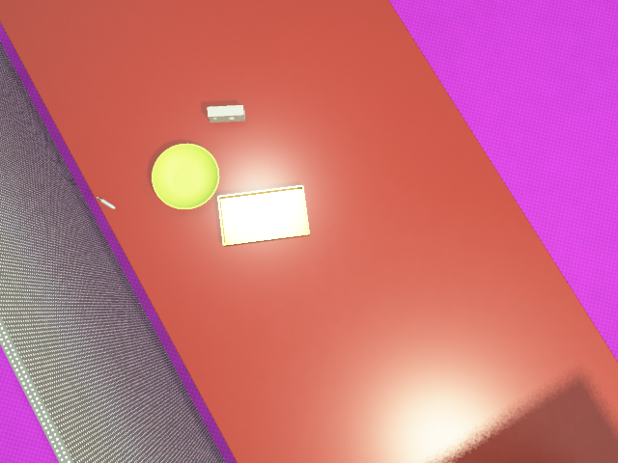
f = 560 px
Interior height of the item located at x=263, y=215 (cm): 2.1
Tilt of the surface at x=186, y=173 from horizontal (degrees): 0
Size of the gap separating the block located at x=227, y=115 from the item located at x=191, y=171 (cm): 6.2
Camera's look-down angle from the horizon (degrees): 82
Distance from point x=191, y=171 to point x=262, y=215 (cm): 17.8
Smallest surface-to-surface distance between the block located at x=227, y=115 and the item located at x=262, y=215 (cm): 16.1
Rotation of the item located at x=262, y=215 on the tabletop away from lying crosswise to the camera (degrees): 8
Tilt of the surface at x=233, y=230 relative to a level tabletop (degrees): 0
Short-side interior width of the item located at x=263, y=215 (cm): 9.8
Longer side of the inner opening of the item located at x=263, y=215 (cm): 17.3
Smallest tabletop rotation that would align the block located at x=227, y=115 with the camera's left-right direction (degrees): 3
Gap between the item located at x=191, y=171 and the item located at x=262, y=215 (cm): 0.9
